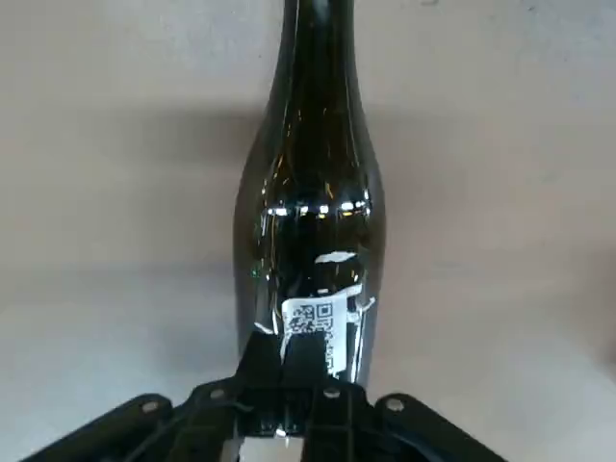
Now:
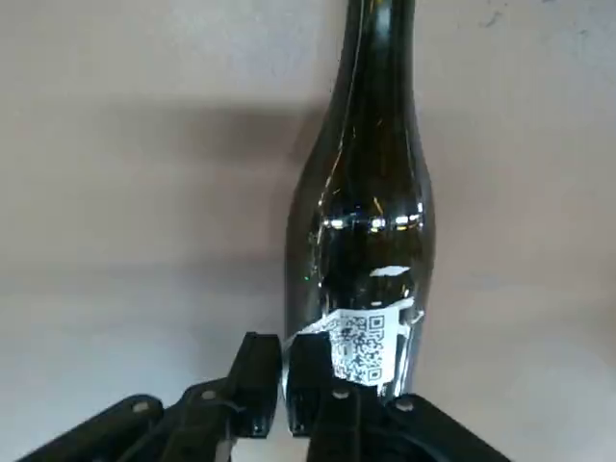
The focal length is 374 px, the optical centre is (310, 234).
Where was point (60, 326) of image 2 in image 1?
[16, 331]
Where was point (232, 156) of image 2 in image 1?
[180, 157]
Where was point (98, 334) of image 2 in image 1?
[56, 338]
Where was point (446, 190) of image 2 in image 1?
[397, 187]
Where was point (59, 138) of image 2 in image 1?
out of view
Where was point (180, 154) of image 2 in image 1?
[128, 156]
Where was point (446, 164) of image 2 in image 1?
[395, 161]
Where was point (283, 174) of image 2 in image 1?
[233, 174]
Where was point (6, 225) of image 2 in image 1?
out of view
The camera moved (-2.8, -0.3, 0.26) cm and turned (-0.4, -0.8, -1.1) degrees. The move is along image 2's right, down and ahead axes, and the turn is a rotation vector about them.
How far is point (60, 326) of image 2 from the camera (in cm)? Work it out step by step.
Match in image 1: (16, 331)
Lens distortion: small
Corrected for the turn = (16, 331) rotated by (0.4, 0.8, 1.1) degrees = (23, 322)
Shift in x = 23 - 60 = -37 px
Pixels from centre = 23 - 310 = -287 px
Depth = (focal length * move right - pixels from centre * move ahead) / shift = (374 * (-2.8) - (-287) * 0.26) / (-37) = (-1047.2 - (-74.62)) / (-37) = -972.58 / (-37) = 26.3 cm
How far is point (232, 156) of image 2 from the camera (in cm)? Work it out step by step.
Match in image 1: (180, 157)
Lens distortion: small
Corrected for the turn = (180, 157) rotated by (0.4, 0.8, 1.1) degrees = (187, 152)
Shift in x = 187 - 232 = -45 px
Pixels from centre = 187 - 310 = -123 px
Depth = (focal length * move right - pixels from centre * move ahead) / shift = (374 * (-2.8) - (-123) * 0.26) / (-45) = (-1047.2 - (-31.98)) / (-45) = -1015.22 / (-45) = 22.6 cm
